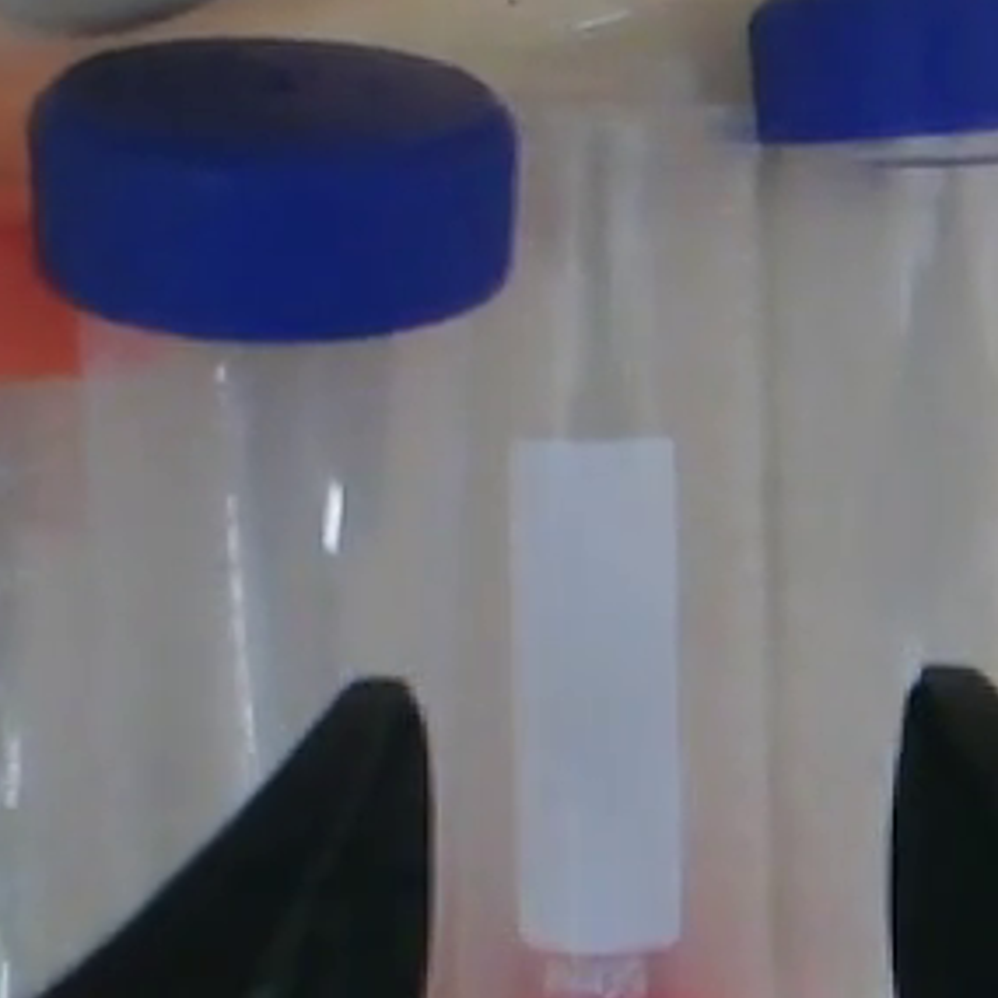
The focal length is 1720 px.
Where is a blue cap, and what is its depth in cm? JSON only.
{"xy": [250, 187], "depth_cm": 11.2}
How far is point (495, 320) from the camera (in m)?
0.157
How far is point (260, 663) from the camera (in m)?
0.156
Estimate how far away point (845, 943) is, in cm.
17.3
